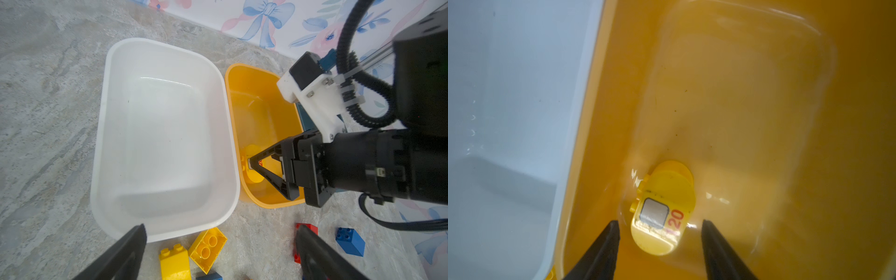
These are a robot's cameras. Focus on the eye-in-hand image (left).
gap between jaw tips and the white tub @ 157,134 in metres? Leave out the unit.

0.198

